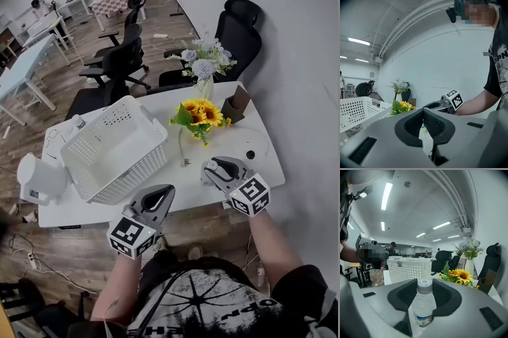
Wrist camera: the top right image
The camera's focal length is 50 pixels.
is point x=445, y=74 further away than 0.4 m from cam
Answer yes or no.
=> yes
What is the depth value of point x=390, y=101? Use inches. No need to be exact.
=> roughly 72 in
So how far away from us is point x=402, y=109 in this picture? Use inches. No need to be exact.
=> roughly 12 in
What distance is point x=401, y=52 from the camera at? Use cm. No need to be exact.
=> roughly 153 cm
